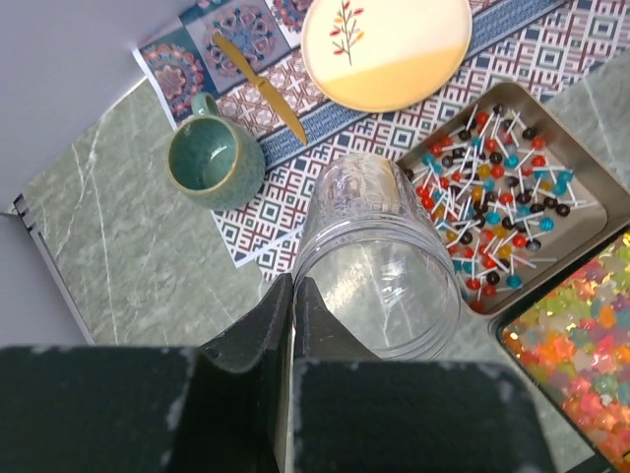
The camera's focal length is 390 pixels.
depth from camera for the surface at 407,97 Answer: 46.1 cm, roughly.
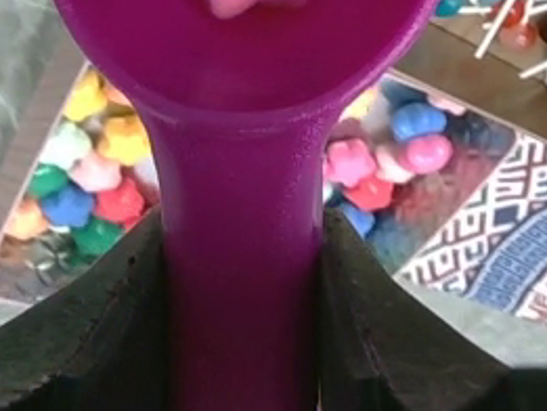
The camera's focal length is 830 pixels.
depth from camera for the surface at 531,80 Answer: 34.0 cm, roughly.
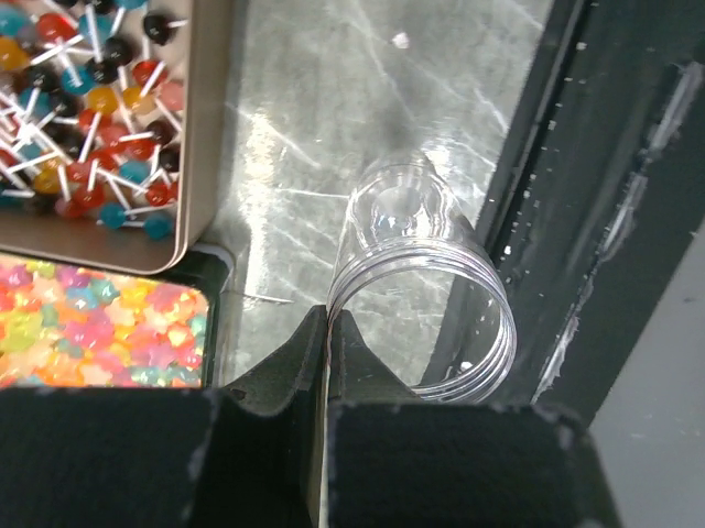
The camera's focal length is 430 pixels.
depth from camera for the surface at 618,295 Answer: 29.1 cm, roughly.
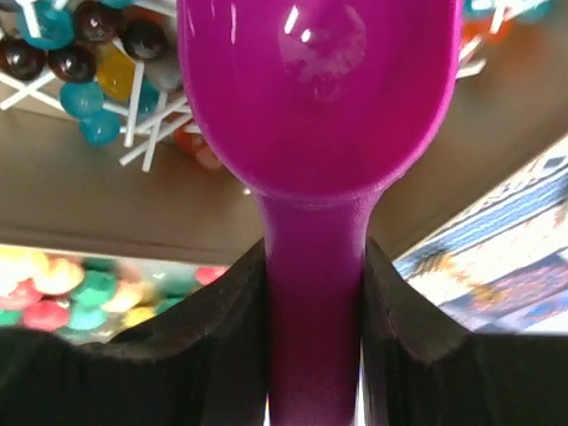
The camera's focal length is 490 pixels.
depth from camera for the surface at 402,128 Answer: 10.1 cm, roughly.
